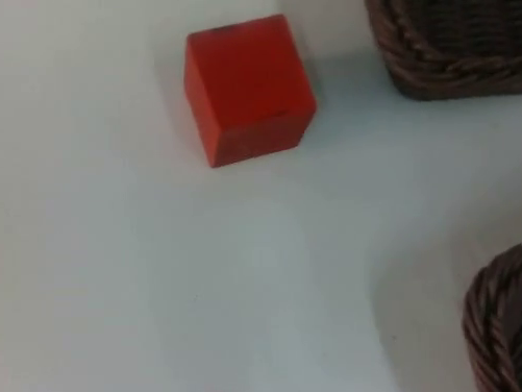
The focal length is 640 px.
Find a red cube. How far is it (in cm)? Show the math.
Position in the image: (252, 103)
Edges: (232, 26), (265, 153)
Size in pixels = √((265 − 232)² + (153 − 26)²) = 131 px
Real size ≈ 6.3 cm
Depth = focal length × real size ÷ size in pixels = 640 × 6.3 ÷ 131 = 30.8 cm
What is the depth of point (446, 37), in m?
0.348
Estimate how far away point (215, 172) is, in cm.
33.0
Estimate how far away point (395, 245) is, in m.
0.336
